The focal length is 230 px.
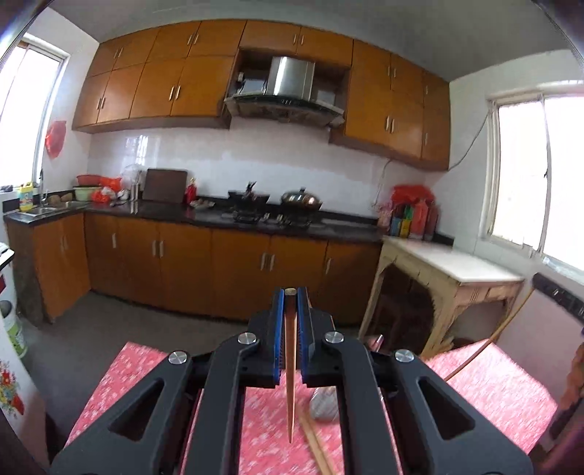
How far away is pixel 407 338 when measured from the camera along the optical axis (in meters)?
1.34

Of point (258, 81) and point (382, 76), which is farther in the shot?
point (258, 81)

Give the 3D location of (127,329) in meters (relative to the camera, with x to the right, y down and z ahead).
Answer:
(-1.087, 0.608, 1.114)

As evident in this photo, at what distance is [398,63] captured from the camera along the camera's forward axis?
53.80 inches

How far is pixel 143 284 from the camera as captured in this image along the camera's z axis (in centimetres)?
135.9

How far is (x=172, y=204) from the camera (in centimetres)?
166.0

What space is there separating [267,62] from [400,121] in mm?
1202

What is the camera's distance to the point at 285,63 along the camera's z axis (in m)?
1.34

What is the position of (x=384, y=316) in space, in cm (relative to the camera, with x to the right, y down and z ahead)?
(62.5, 53.1, 135.2)

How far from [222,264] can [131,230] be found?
69.9cm

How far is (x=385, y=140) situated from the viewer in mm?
1527

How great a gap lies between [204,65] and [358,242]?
1729 millimetres

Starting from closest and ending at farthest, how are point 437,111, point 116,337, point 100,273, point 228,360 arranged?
point 228,360, point 116,337, point 100,273, point 437,111

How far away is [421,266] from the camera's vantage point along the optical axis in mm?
1007

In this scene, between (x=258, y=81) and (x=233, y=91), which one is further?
(x=258, y=81)

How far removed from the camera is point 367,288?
158.0cm

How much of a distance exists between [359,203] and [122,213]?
1.95 meters
